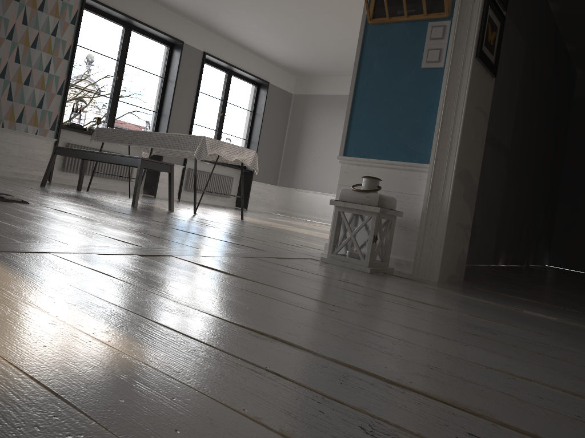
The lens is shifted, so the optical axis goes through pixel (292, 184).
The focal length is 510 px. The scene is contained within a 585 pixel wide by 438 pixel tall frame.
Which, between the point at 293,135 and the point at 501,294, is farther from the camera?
the point at 293,135

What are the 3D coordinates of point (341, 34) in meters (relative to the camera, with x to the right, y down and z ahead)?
(0.77, -2.34, 7.86)

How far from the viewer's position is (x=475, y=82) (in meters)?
2.66

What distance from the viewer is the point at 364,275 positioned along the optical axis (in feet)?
7.62

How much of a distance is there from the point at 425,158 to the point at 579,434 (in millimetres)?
2038

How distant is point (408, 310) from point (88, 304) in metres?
0.97

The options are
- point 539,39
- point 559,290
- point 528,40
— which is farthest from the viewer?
point 539,39

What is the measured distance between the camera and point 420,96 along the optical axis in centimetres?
277

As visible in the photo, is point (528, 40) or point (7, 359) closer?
point (7, 359)

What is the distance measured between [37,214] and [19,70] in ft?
15.4

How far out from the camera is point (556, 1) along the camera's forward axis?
566 centimetres

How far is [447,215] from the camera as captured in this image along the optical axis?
8.42 feet

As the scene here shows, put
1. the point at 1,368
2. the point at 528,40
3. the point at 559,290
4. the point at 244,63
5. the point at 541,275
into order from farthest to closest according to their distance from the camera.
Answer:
the point at 244,63, the point at 528,40, the point at 541,275, the point at 559,290, the point at 1,368

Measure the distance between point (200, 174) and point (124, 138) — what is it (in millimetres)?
3600

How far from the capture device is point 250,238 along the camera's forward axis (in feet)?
10.9

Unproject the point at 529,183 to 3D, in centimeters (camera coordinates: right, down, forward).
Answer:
(282, -1, 600)

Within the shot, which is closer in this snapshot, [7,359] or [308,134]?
[7,359]

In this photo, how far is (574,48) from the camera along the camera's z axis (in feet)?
22.6

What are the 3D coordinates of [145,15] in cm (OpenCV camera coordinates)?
(-226, -261, 778)

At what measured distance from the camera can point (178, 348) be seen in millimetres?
842

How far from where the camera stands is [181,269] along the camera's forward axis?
64.8 inches

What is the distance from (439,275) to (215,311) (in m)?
1.70

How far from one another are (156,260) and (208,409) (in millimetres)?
1171
